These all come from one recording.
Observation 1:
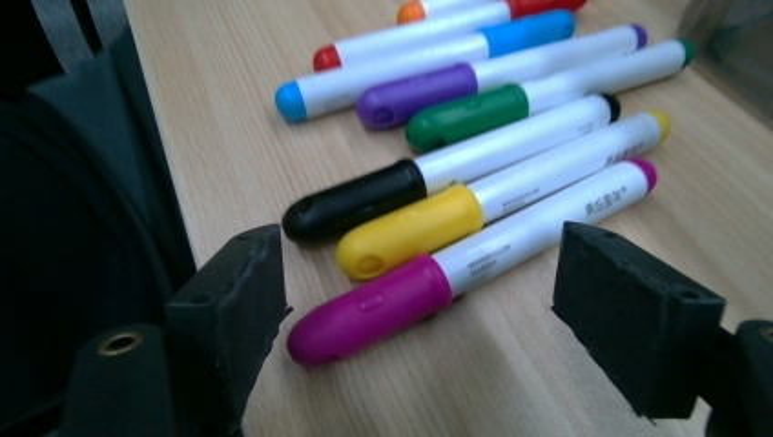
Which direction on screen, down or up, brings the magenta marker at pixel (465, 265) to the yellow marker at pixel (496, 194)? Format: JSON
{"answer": "up"}
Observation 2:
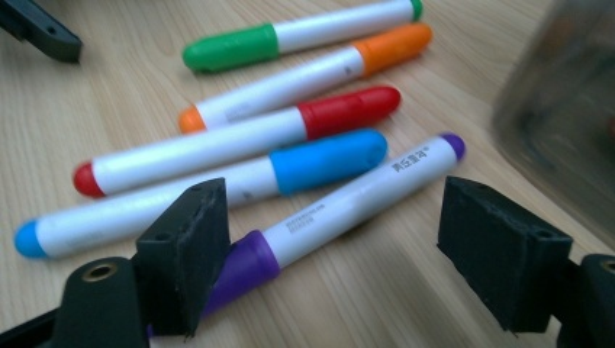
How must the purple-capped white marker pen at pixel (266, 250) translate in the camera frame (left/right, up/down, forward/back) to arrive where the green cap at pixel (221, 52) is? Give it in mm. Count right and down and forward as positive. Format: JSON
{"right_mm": -29, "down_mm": -84, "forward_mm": 51}
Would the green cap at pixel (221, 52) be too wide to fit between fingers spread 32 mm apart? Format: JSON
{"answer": false}
